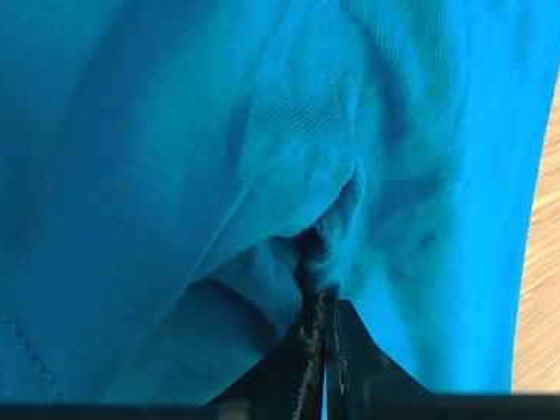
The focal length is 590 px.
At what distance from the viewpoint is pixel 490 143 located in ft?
0.518

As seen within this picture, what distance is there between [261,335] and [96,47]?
0.244ft

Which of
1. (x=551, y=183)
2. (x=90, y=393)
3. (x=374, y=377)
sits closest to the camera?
(x=374, y=377)

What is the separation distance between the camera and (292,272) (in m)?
0.139

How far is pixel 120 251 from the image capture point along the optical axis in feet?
0.352

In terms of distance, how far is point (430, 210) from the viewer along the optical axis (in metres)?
0.149

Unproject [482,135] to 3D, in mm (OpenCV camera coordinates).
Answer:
(54, -20, 154)

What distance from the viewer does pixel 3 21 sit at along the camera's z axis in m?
0.087

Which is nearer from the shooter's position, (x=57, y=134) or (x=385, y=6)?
(x=57, y=134)

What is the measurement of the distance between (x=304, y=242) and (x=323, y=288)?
1.3 cm

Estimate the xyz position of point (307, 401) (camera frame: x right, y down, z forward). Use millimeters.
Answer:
(4, 27, 82)

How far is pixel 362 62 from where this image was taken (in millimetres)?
127

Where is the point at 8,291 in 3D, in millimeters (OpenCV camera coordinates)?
(-44, 13, 101)

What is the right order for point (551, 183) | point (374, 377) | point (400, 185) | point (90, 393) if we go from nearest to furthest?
point (374, 377)
point (90, 393)
point (400, 185)
point (551, 183)

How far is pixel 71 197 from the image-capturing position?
100 mm

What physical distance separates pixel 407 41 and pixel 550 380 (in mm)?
260

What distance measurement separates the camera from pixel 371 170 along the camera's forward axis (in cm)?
13.9

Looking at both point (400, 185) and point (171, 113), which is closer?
point (171, 113)

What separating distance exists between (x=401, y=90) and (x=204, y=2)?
0.053 meters

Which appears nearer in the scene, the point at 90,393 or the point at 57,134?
the point at 57,134

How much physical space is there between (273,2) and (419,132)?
5.2 cm

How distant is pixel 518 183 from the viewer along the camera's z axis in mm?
177

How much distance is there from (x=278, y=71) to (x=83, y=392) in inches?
2.80
